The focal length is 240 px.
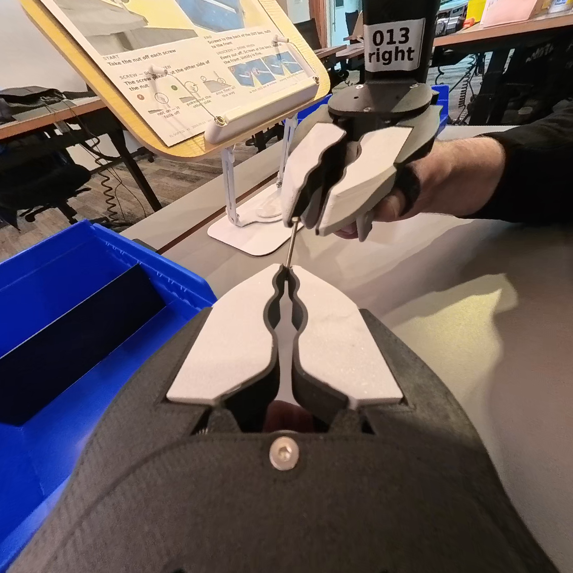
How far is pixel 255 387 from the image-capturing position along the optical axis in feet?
0.219

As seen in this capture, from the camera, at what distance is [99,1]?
0.848ft

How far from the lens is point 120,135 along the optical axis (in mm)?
1565

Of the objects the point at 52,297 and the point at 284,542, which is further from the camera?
the point at 52,297

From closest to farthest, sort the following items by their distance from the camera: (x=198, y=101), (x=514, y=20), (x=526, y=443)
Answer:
(x=526, y=443) → (x=198, y=101) → (x=514, y=20)

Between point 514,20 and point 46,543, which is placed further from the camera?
point 514,20

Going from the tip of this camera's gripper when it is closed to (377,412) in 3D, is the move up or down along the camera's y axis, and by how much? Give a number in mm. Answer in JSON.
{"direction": "down", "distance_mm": 42}

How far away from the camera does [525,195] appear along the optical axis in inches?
10.70

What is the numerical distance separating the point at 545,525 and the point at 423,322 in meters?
0.151

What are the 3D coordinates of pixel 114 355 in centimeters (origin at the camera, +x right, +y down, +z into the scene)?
(-20.8, 8.4, 29.1)

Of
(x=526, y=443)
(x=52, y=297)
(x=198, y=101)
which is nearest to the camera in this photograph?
(x=526, y=443)

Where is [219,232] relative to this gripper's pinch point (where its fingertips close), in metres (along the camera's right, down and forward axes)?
(-0.123, -0.089, 0.302)

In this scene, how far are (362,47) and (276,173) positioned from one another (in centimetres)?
331.7

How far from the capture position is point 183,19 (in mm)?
299

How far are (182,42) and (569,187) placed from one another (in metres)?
0.477

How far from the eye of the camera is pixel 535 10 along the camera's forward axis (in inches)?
44.02

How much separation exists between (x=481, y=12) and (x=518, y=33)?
46.7cm

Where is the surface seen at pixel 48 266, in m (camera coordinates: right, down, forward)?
(-0.323, -0.027, 0.326)

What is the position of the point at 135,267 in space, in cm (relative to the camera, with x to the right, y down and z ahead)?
(-17.7, -2.2, 28.2)

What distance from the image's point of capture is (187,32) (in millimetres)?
298

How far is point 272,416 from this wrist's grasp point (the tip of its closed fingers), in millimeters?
146

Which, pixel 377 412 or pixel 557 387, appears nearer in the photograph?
pixel 377 412

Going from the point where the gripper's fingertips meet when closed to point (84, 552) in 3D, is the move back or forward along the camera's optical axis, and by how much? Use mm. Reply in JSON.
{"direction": "back", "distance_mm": 105}

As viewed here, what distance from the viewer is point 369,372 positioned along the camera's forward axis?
0.070 metres

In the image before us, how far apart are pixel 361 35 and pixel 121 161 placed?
3.737 metres

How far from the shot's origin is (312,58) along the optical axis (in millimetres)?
394

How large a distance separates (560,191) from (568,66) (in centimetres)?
203.7
